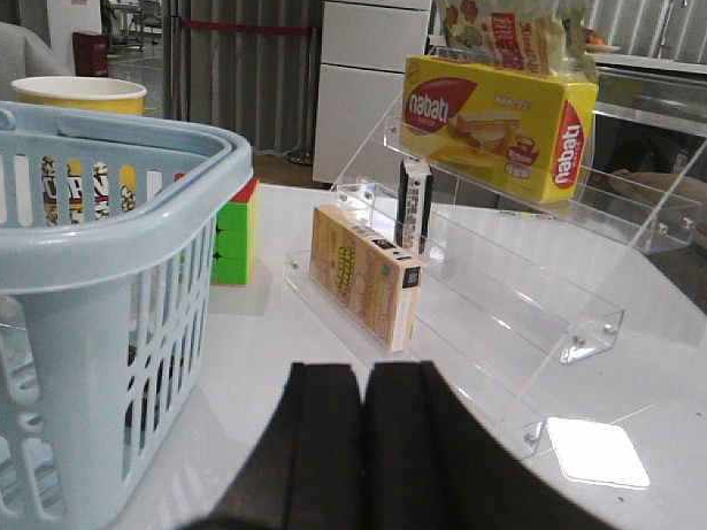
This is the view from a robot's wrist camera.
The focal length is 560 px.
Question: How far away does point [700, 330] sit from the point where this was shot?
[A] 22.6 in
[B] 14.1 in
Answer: A

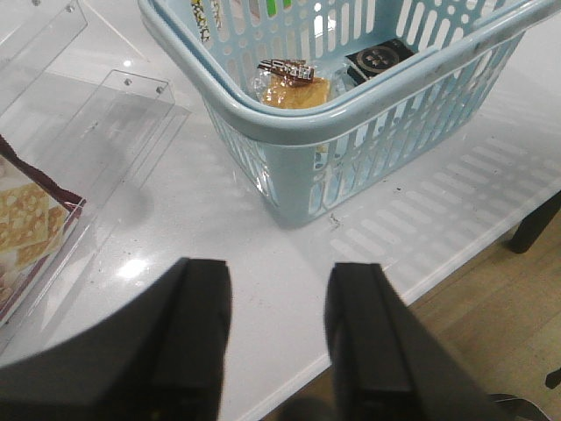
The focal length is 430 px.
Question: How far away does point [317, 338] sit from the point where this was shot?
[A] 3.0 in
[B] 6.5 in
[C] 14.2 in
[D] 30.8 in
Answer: C

